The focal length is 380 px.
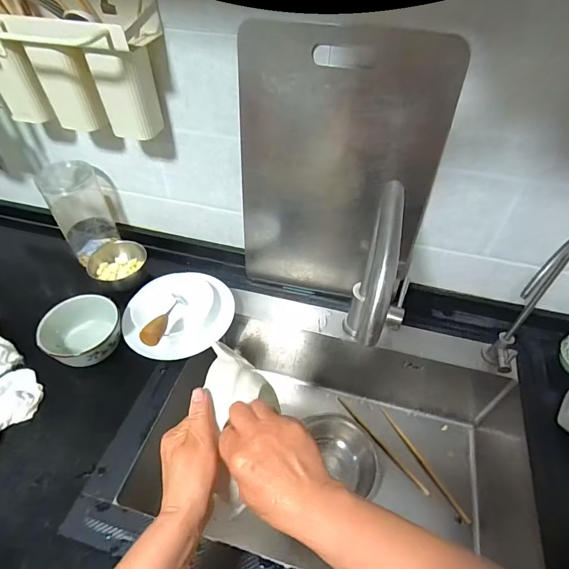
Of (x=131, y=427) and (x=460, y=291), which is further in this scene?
(x=460, y=291)

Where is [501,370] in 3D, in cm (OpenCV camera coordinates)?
(35.7, 14.3, 62.9)

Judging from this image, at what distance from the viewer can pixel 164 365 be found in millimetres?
647

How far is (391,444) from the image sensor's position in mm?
735

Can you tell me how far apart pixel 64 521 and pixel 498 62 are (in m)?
0.795

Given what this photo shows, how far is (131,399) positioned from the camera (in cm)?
61.3

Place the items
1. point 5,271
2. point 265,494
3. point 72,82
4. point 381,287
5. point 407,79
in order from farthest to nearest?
1. point 5,271
2. point 72,82
3. point 407,79
4. point 381,287
5. point 265,494

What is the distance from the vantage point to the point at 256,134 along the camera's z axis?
583mm

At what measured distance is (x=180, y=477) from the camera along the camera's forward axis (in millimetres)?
335

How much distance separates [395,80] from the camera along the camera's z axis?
0.495 metres

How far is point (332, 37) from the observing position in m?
0.482

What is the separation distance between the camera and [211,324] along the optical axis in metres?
0.688

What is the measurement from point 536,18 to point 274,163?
1.186 feet

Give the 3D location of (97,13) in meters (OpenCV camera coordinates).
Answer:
(-0.260, -0.376, 0.530)

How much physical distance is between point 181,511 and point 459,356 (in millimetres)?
527

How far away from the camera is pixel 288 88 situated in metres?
0.532

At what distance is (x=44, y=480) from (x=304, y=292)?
504mm

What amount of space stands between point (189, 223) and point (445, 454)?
0.674 meters

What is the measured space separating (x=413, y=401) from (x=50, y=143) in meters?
0.883

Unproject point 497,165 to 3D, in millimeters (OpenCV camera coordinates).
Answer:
(302, -169, 540)

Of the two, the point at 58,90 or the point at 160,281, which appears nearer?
the point at 58,90

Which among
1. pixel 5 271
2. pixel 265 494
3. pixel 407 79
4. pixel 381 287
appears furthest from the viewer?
pixel 5 271

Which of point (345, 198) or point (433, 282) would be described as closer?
point (345, 198)
